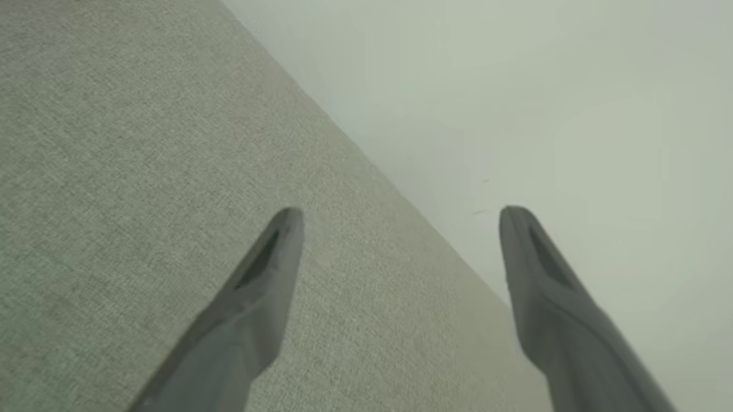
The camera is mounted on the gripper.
For point column 552, row 82 and point column 441, row 267, which is farther from the camera? -> point column 552, row 82
How far away from the viewer does point column 512, row 13 sit in mm? Just the number. -> 540
What is the true 3D distance from point column 325, row 291 to point column 434, row 384 in mm? Just the number. -> 101
Distance of point column 434, row 384 from the lens in mm? Just the number. -> 314
depth from camera for point column 325, row 291
(Unit: mm) Just the number. -> 281
Estimate the camera's range to point column 422, row 325. (Unit: mm) Just the number. -> 345
How much distance separates the camera from point column 666, row 282 in mm? Just the number. -> 684
What's the length of the vector from point column 666, row 282 to point column 422, row 325 in mm? Just the number. -> 527
